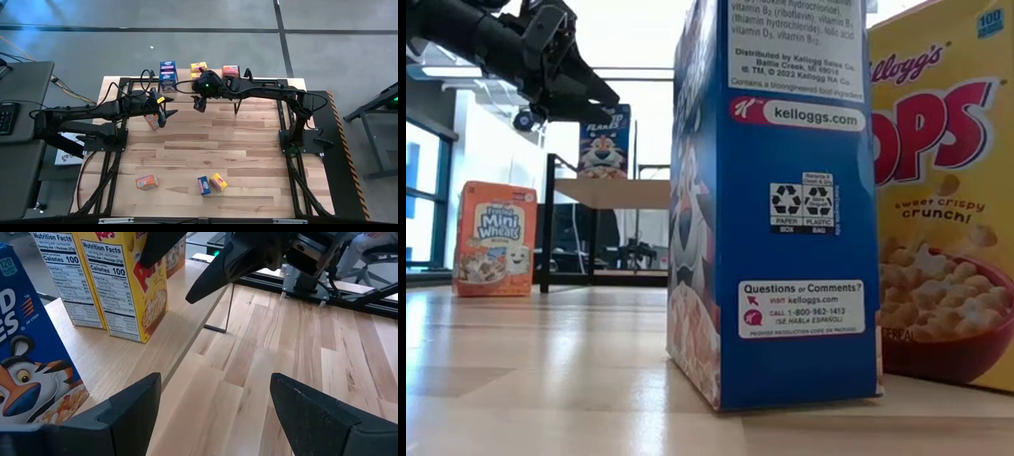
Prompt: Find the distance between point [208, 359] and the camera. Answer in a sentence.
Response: The distance from the camera to point [208, 359] is 41.7 centimeters.

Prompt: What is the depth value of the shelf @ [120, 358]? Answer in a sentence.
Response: The distance from the camera to the shelf @ [120, 358] is 20.8 centimeters.

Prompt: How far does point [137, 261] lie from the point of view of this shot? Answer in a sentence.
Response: The z-distance from the camera to point [137, 261] is 17.9 centimeters.

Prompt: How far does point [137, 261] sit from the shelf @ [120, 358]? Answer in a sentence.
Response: A straight line from the shelf @ [120, 358] to point [137, 261] would be 9.2 centimeters long.

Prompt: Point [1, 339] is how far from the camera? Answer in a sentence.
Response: The distance from the camera to point [1, 339] is 10.1 centimeters.

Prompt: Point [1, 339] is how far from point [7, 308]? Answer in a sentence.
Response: Between point [7, 308] and point [1, 339], the distance is 1.5 centimeters.

